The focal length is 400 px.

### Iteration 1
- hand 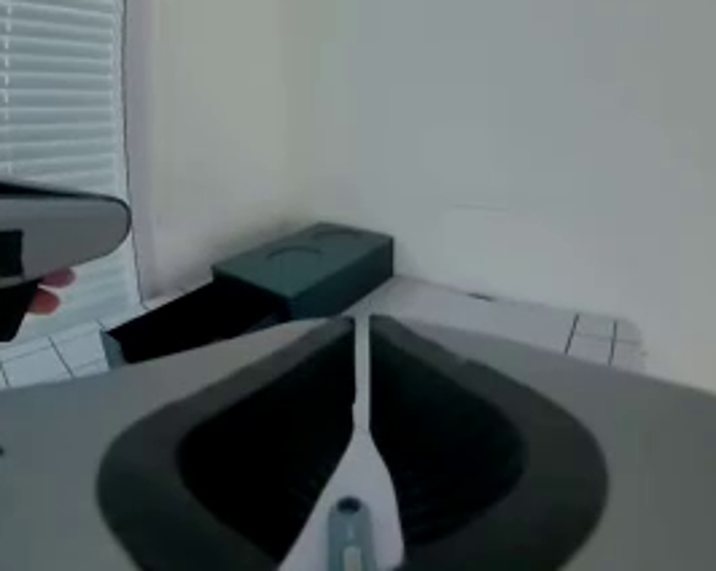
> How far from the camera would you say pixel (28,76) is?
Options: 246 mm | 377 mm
377 mm
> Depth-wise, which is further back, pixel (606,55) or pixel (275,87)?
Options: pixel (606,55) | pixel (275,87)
pixel (275,87)
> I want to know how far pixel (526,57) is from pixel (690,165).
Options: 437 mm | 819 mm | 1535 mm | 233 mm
233 mm

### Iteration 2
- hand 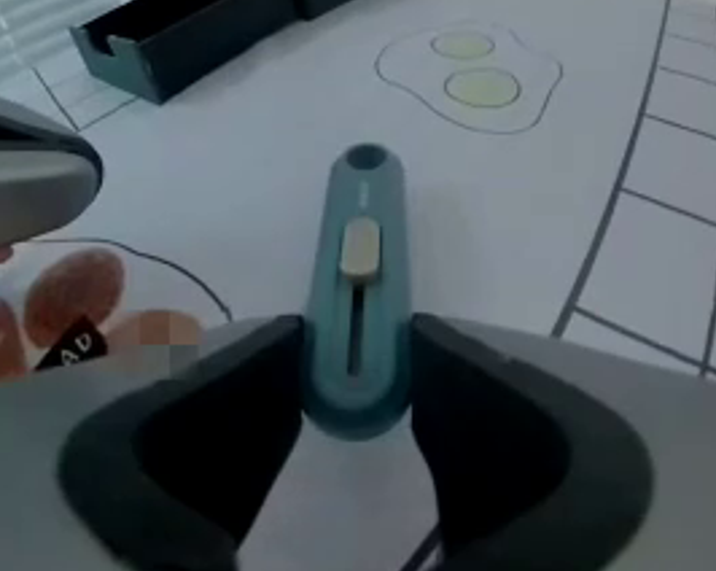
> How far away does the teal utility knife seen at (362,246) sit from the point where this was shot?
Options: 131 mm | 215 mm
131 mm
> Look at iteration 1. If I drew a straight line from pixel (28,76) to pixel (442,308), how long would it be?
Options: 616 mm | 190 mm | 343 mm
616 mm
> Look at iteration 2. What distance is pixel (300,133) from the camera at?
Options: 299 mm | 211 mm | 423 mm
211 mm
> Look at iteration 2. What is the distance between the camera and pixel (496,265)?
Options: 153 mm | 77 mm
153 mm
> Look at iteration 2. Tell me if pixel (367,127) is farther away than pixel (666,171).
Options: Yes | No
Yes
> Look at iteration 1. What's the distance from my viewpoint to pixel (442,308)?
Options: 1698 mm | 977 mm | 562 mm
562 mm
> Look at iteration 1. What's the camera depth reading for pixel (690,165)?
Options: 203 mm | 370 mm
370 mm
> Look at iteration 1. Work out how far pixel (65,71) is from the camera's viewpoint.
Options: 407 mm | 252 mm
407 mm
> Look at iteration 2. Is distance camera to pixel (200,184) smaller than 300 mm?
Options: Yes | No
Yes
